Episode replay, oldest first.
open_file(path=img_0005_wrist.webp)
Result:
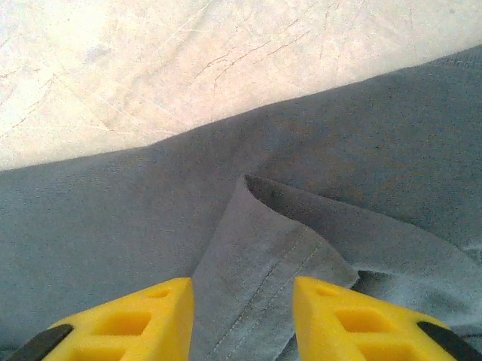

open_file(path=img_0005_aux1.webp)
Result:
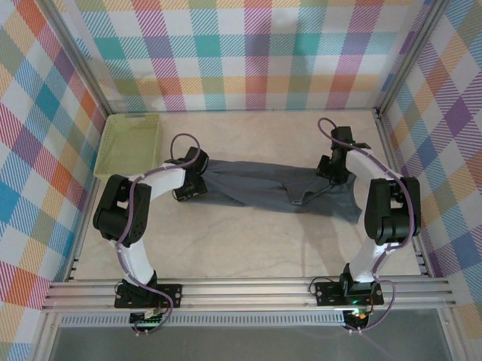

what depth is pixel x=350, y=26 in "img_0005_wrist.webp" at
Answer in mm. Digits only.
120
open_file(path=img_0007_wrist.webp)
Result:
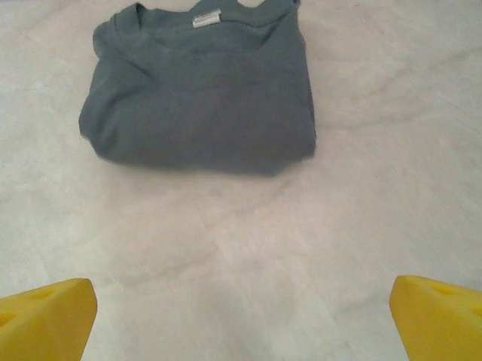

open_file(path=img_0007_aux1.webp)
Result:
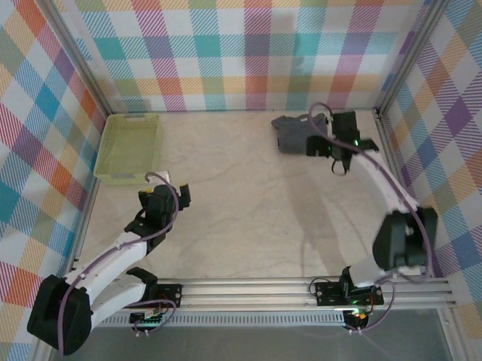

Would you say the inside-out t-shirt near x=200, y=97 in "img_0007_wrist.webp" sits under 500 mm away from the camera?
yes
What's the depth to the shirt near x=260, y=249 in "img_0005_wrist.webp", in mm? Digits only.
121
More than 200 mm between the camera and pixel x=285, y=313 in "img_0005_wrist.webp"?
no
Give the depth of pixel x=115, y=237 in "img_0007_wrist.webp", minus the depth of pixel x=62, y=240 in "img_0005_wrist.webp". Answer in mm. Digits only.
125
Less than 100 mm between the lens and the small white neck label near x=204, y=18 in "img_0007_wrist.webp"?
no
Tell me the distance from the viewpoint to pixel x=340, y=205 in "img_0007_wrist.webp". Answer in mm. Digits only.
280
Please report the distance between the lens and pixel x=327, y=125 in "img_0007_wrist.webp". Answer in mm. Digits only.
303
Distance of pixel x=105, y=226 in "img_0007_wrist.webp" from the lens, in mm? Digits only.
281
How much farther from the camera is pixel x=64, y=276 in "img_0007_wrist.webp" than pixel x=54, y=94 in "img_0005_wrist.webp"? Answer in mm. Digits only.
120
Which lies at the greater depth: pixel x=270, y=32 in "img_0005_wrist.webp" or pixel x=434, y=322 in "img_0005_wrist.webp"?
pixel x=270, y=32 in "img_0005_wrist.webp"
